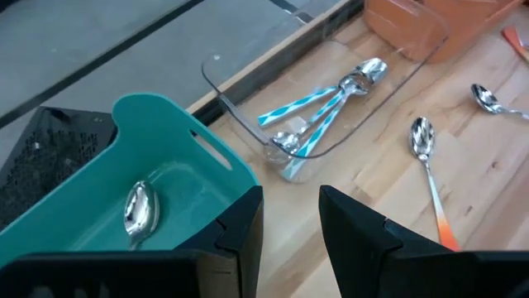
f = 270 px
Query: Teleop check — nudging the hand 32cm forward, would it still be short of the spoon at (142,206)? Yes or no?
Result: no
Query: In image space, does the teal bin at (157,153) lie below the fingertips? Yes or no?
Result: no
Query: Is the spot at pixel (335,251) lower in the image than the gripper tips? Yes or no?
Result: yes
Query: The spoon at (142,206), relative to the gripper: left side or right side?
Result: left
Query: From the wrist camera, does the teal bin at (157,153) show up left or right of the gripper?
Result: left
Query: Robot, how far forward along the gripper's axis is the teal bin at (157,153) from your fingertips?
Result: 0.20m
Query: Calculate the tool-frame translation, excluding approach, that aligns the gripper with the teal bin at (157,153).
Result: left by 0.14m; down by 0.06m
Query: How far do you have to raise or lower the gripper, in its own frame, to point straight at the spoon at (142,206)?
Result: down by 0.10m
